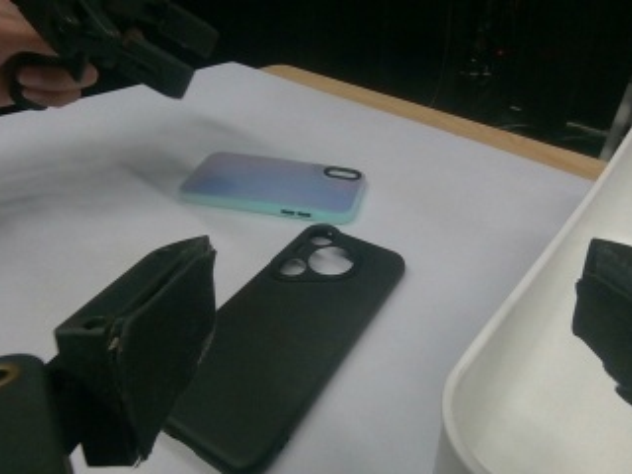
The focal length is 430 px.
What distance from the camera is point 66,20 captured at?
0.256 metres

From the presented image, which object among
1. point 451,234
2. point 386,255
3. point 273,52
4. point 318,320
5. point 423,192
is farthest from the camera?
point 273,52

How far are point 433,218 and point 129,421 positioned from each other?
0.965 feet

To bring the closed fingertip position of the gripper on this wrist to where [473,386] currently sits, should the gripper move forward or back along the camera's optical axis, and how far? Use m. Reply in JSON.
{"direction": "forward", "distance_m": 0.021}

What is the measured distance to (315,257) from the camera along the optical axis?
0.286m

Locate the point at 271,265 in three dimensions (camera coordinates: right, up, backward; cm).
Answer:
(-2.8, -1.8, -27.6)

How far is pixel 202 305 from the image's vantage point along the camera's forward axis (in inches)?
3.51

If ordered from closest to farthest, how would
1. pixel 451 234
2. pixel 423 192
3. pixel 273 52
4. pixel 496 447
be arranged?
pixel 496 447 < pixel 451 234 < pixel 423 192 < pixel 273 52

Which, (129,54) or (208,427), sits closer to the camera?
(208,427)

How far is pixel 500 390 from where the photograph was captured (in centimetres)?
19.7

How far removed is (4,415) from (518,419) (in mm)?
204

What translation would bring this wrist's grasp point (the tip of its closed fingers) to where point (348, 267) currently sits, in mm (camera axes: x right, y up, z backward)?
(4, -12, -168)

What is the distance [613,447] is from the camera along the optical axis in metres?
0.181

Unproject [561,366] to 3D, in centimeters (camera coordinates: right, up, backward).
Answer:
(13.0, -6.8, -21.6)

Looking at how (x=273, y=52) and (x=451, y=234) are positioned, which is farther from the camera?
(x=273, y=52)

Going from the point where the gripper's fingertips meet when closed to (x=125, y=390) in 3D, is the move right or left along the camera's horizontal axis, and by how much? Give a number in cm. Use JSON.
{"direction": "left", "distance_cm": 4.7}

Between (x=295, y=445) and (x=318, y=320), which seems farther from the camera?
(x=318, y=320)

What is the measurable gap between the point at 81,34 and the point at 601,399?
34.4 centimetres

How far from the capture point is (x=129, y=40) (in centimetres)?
26.2

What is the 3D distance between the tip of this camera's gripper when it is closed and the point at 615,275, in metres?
0.052

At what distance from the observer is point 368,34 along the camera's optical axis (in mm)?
1437

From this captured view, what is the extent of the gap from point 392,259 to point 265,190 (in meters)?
0.131

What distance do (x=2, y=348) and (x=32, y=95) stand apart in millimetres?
174

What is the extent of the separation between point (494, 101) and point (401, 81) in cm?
59.8

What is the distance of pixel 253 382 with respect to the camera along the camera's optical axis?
0.211 metres

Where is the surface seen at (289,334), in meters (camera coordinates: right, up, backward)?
(-0.014, -0.053, -0.234)

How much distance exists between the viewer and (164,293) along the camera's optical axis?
2.97 inches
